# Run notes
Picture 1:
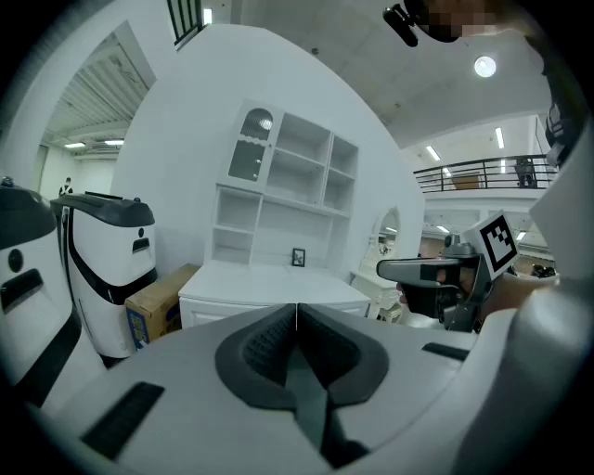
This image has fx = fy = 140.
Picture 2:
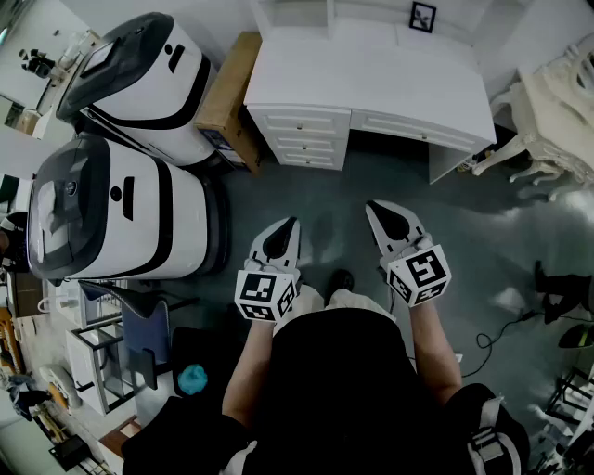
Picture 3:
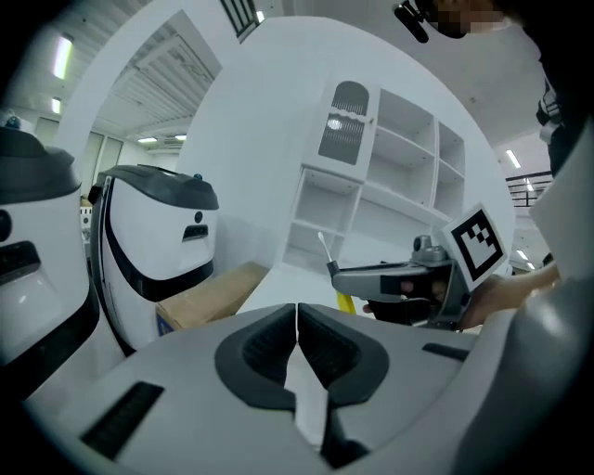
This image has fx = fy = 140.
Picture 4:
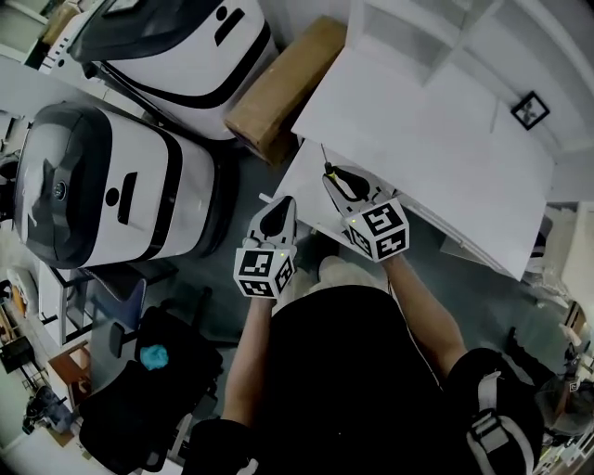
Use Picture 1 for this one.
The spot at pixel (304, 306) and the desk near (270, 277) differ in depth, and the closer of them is the spot at pixel (304, 306).
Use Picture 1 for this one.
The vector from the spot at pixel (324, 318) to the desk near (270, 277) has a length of 0.863 m.
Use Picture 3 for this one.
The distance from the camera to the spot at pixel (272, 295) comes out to 0.466 m.
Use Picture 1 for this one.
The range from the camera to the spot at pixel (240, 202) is 1.088 m.
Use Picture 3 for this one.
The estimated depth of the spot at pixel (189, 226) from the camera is 0.534 m.
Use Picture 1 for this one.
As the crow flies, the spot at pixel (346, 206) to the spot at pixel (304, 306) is 1.233 m.
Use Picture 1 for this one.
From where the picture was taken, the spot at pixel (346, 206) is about 1.211 m away.
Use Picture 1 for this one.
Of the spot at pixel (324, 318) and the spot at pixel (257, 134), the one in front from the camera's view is the spot at pixel (324, 318).
